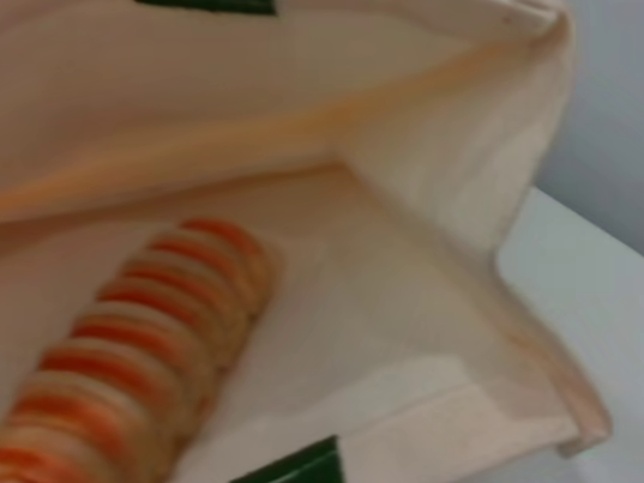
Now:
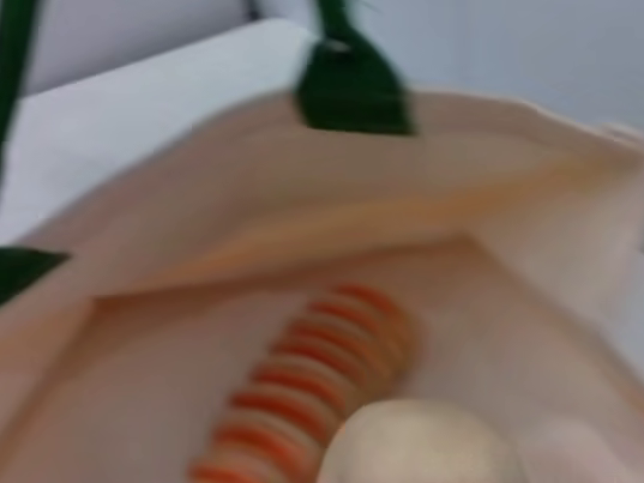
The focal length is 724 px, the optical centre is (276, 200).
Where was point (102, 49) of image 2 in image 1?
out of view
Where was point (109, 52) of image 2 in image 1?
out of view
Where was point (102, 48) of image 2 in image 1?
out of view
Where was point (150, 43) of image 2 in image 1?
out of view
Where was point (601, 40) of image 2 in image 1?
out of view
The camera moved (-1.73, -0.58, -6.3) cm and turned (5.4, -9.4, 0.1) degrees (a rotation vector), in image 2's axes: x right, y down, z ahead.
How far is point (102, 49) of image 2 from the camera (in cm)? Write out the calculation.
Match in image 1: out of view, so can't triangulate
Estimated depth: about 81.8 cm
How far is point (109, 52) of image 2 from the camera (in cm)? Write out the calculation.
Match in image 1: out of view, so can't triangulate
Estimated depth: about 82.3 cm
